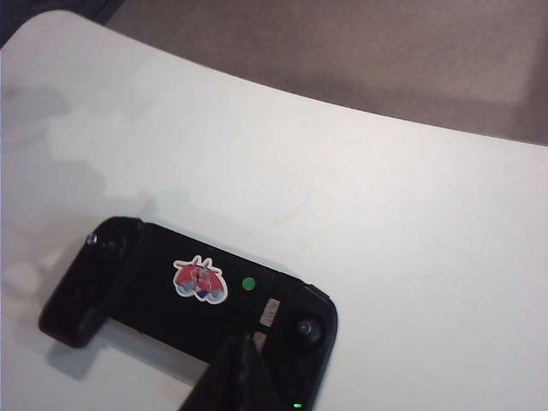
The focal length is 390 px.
1. Which is closest to the camera between the spot at (20, 171) and the remote control at (192, 300)?
the remote control at (192, 300)
2. Depth-wise, the spot at (527, 331) or the spot at (426, 81): which comes first?
the spot at (527, 331)
3. Next: the spot at (186, 318) or the spot at (144, 103), which is closer to the camera?
the spot at (186, 318)
4. The spot at (225, 324) or the spot at (365, 29), which one's closer?
the spot at (225, 324)
5. The remote control at (192, 300) and the spot at (527, 331): distance?
24.9 cm
6. Measure the straight-line distance from the spot at (20, 171) to the spot at (365, 29).
123.7 cm
7. Based on this photo, what's the distance between the spot at (144, 103) and the spot at (186, 318)?
23.6 cm
